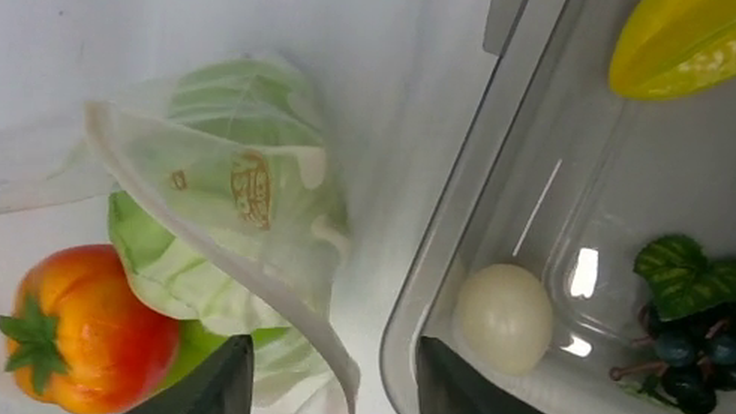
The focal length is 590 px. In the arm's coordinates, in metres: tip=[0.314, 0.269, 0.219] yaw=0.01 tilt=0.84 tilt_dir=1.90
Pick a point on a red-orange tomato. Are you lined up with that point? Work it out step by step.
Red-orange tomato: pixel (116, 347)
Spot straight below the gripper: (428, 295)
Error right in the picture ≈ -0.116 m
Error up in the picture ≈ -0.016 m
Picture right, in the arm's axes = (cos(yaw), sin(yaw)) = (cos(0.01), sin(0.01)) = (1.000, 0.010)
Picture up, in the arm's axes = (-sin(yaw), cos(yaw)) = (-0.010, 1.000)
Move = error right · picture right + error up · picture up = -0.116 · (1.000, 0.010) + (-0.016) · (-0.010, 1.000) = (-0.116, -0.017) m
Target = tip + move = (0.314, 0.269) + (-0.116, -0.017) = (0.198, 0.252) m
Length of the move = √((-0.116)² + (-0.017)²) = 0.117 m
Lined up (within 0.02 m)? 0.117 ≥ 0.02, so no
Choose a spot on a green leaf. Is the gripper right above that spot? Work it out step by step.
Green leaf: pixel (688, 284)
Spot straight below the gripper: (428, 295)
Error right in the picture ≈ 0.115 m
Error up in the picture ≈ 0.002 m
Picture right, in the arm's axes = (cos(yaw), sin(yaw)) = (cos(0.01), sin(0.01)) = (1.000, 0.010)
Picture up, in the arm's axes = (-sin(yaw), cos(yaw)) = (-0.010, 1.000)
Move = error right · picture right + error up · picture up = 0.115 · (1.000, 0.010) + 0.002 · (-0.010, 1.000) = (0.115, 0.003) m
Target = tip + move = (0.314, 0.269) + (0.115, 0.003) = (0.429, 0.272) m
Length of the move = √(0.115² + 0.003²) = 0.115 m
Lined up (within 0.02 m)? 0.115 ≥ 0.02, so no
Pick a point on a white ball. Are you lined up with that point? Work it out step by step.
White ball: pixel (502, 314)
Spot straight below the gripper: (428, 295)
Error right in the picture ≈ 0.029 m
Error up in the picture ≈ -0.013 m
Picture right, in the arm's axes = (cos(yaw), sin(yaw)) = (cos(0.01), sin(0.01)) = (1.000, 0.010)
Picture up, in the arm's axes = (-sin(yaw), cos(yaw)) = (-0.010, 1.000)
Move = error right · picture right + error up · picture up = 0.029 · (1.000, 0.010) + (-0.013) · (-0.010, 1.000) = (0.029, -0.013) m
Target = tip + move = (0.314, 0.269) + (0.029, -0.013) = (0.343, 0.256) m
Length of the move = √(0.029² + (-0.013)²) = 0.032 m
Lined up (within 0.02 m)? 0.032 ≥ 0.02, so no
